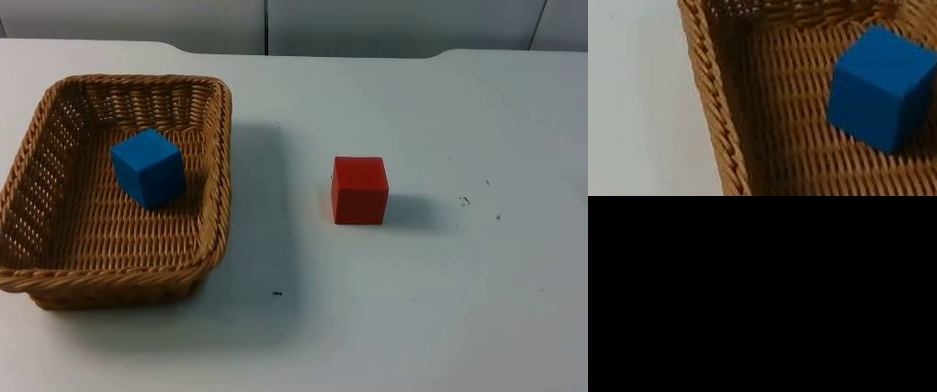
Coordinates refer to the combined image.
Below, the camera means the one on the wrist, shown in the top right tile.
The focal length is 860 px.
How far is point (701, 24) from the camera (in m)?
0.546
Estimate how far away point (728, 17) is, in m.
0.620
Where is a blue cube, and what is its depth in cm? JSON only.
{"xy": [884, 88], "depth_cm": 51.0}
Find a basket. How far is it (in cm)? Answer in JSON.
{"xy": [706, 64], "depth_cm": 52.1}
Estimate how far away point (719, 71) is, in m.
0.517
